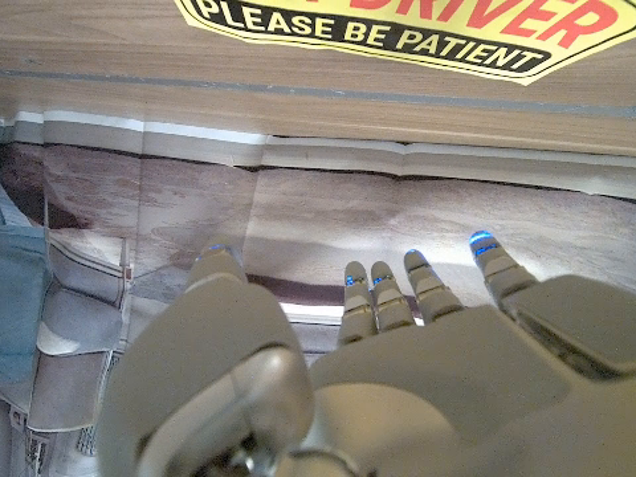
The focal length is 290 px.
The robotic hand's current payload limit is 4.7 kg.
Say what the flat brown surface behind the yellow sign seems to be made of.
Wood or wood-look laminate
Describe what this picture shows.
A grey robotic hand with blue marks on its fingertips reaches over a creased printed sheet, with a wood-look surface and a yellow sign beyond it.
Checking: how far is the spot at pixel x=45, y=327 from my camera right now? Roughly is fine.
approx. 57 cm
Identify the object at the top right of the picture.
It is a yellow sign or sticker with red and black lettering.
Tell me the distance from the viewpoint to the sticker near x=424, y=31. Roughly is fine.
approx. 20 cm
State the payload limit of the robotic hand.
4.7 kg
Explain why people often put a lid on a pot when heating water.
A lid traps heat and steam, so the water boils faster and uses less energy.
